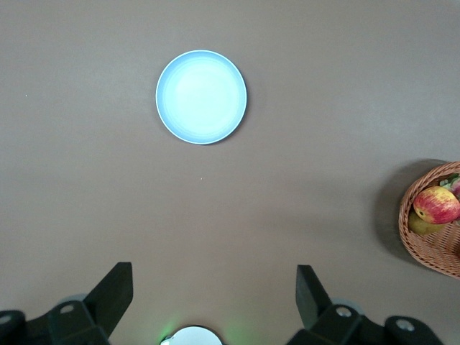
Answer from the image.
Which side edge of the image is the apple not close to, left or right?
Left.
If a crop mistakenly cut the apple out of the photo, which half was removed, left or right?
Right.
